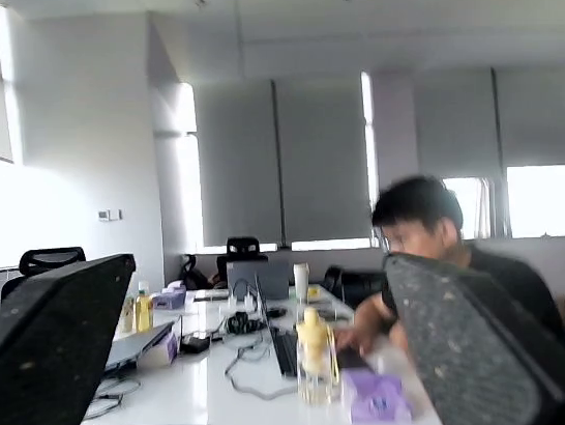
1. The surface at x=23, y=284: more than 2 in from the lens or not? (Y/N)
Y.
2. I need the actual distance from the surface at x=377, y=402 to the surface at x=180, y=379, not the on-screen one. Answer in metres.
Just about 0.464 m.
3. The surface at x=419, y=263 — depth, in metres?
Depth: 0.084 m.
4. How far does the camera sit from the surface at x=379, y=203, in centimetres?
It's about 89.0 cm away.
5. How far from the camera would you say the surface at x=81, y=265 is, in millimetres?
Roughly 76 mm.
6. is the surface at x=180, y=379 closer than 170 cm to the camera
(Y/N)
Y.
